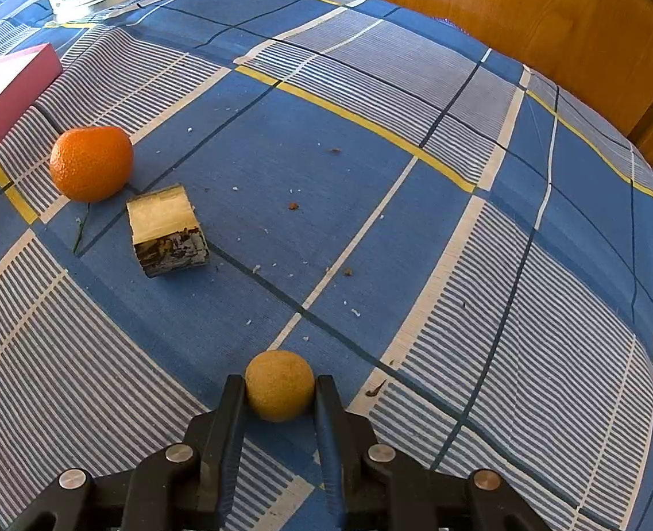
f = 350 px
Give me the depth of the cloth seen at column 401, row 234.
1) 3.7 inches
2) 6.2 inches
2) 6.2 inches
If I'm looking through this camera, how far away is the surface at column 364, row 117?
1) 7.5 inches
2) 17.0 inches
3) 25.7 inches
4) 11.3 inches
1) 7.5 inches
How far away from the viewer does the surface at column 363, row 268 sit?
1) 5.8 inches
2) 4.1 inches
1) 5.8 inches
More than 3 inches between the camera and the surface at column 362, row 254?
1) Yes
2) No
1) Yes
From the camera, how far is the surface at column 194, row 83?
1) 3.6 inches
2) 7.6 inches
2) 7.6 inches
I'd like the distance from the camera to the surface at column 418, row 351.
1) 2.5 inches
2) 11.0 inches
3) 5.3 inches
3) 5.3 inches
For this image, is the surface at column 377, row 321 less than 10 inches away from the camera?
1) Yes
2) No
1) Yes
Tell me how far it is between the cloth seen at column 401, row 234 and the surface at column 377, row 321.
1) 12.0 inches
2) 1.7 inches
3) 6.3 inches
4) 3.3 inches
2) 1.7 inches
